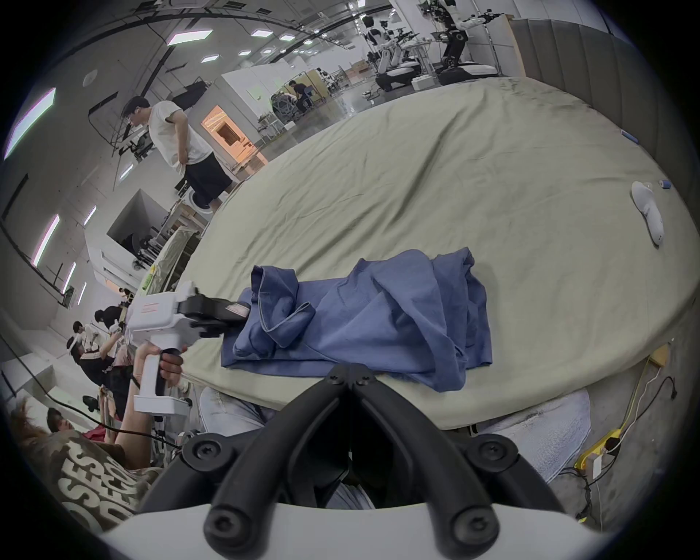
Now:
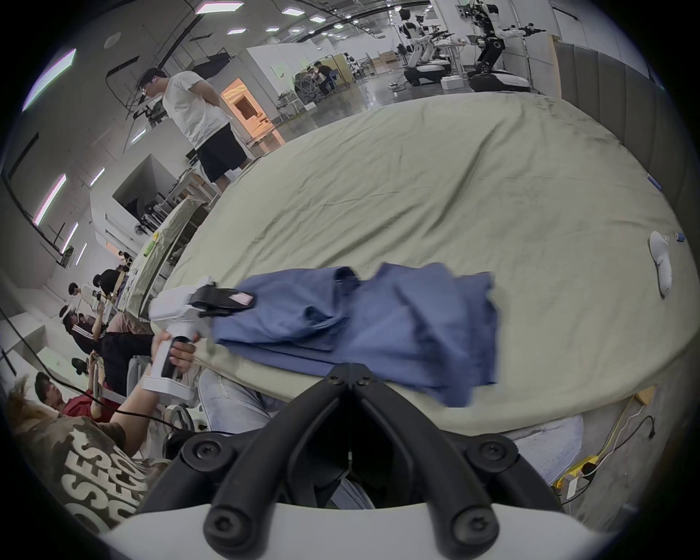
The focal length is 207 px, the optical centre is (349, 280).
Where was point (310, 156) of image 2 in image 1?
[286, 174]
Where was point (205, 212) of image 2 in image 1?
[197, 240]
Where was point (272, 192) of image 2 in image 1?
[253, 213]
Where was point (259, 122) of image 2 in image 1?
[242, 147]
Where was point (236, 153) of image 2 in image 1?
[220, 179]
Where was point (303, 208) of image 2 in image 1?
[280, 224]
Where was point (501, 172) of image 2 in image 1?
[462, 156]
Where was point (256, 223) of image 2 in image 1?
[240, 244]
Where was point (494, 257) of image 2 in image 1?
[456, 238]
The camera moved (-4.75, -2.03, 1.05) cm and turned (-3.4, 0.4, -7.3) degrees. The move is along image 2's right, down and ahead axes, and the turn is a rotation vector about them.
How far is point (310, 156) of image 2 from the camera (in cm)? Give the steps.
Same point in image 1: (286, 174)
Lens distortion: too large to triangulate
Estimated depth ~ 67.4 cm
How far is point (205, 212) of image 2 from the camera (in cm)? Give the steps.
Same point in image 1: (197, 240)
Lens distortion: too large to triangulate
Estimated depth ~ 161.3 cm
